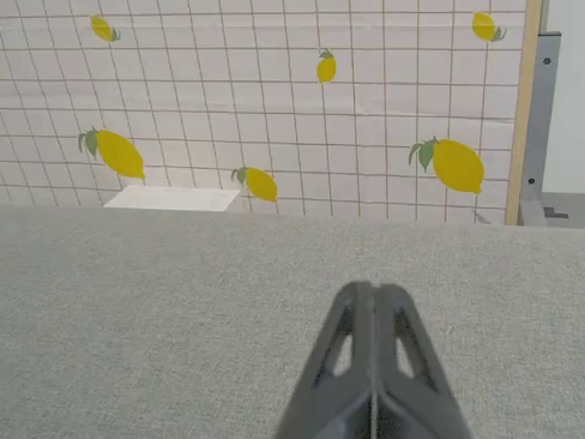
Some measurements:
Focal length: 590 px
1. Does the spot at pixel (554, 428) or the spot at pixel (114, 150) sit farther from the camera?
Between the spot at pixel (554, 428) and the spot at pixel (114, 150), the one lying at greater depth is the spot at pixel (114, 150).
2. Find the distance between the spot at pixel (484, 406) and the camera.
The distance from the camera to the spot at pixel (484, 406) is 26.7cm.
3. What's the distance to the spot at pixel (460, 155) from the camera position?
In camera coordinates, the spot at pixel (460, 155) has a depth of 90.1cm.
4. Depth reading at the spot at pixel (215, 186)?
By my estimate, the spot at pixel (215, 186) is 105.9cm from the camera.
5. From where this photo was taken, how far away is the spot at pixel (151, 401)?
The camera sees the spot at pixel (151, 401) at a depth of 29.5cm.
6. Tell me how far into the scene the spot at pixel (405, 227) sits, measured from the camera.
The spot at pixel (405, 227) appears at a camera distance of 44.1cm.
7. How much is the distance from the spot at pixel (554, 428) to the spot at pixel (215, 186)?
The spot at pixel (554, 428) and the spot at pixel (215, 186) sit about 86.0cm from each other.
